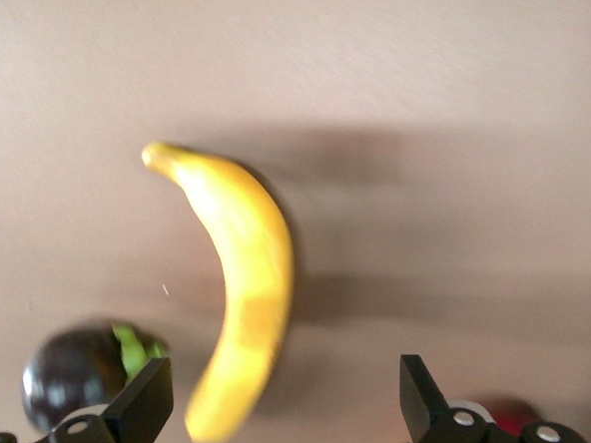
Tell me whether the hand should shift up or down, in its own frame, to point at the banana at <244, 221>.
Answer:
up
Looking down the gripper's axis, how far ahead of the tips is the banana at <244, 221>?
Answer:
about 0.038 m
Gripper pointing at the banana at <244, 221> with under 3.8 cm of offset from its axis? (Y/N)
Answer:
N
